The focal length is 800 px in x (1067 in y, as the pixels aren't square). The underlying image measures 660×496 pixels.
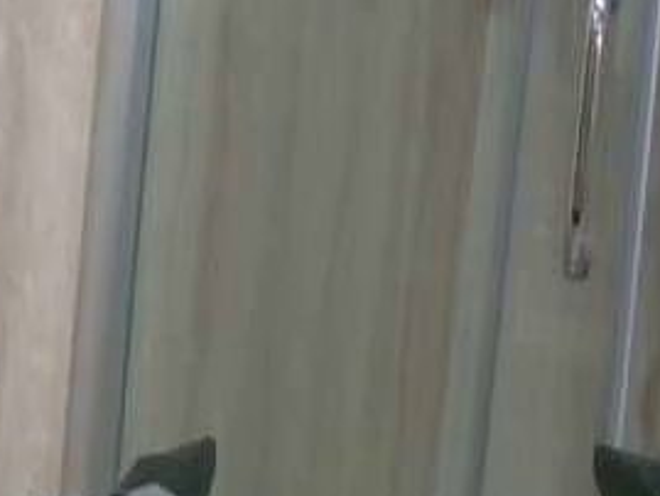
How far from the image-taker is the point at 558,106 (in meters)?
0.522

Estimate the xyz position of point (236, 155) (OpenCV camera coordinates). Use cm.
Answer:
(-7.5, -5.7, 65.5)

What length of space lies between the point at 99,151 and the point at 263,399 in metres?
0.218

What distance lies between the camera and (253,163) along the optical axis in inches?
25.44

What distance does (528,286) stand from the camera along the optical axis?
1.743ft

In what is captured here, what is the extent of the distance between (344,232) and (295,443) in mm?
127

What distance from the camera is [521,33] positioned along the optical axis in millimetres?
533

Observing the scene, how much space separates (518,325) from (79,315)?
38.1 cm

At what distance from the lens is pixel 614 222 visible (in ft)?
1.704

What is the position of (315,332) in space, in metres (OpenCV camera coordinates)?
(-0.010, 0.048, 0.612)

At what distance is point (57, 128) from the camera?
26.50 inches

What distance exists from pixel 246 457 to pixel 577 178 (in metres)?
0.304

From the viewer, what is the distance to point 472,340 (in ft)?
1.819

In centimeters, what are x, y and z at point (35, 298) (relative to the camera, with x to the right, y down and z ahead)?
(-24.4, 3.1, 67.7)

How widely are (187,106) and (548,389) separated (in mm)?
345

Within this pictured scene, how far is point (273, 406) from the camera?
632 mm

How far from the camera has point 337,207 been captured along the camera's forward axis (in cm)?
60.8

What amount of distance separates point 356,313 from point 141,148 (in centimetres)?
23.0
